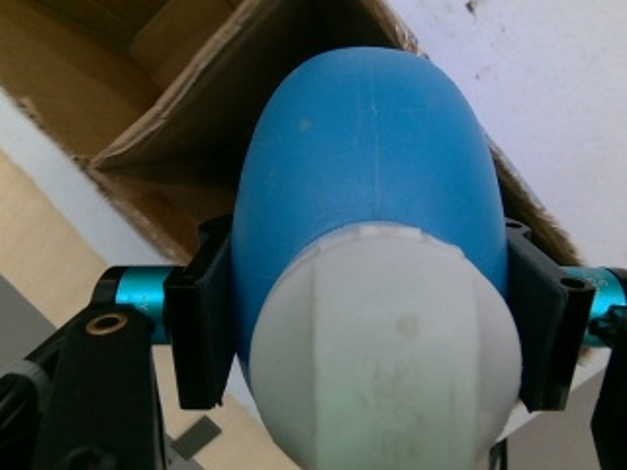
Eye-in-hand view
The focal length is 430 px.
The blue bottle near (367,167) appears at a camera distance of 8 centimetres.
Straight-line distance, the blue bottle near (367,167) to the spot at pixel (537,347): 5 centimetres.
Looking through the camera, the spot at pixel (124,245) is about 32 centimetres away.
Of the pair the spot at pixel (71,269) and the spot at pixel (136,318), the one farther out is the spot at pixel (71,269).
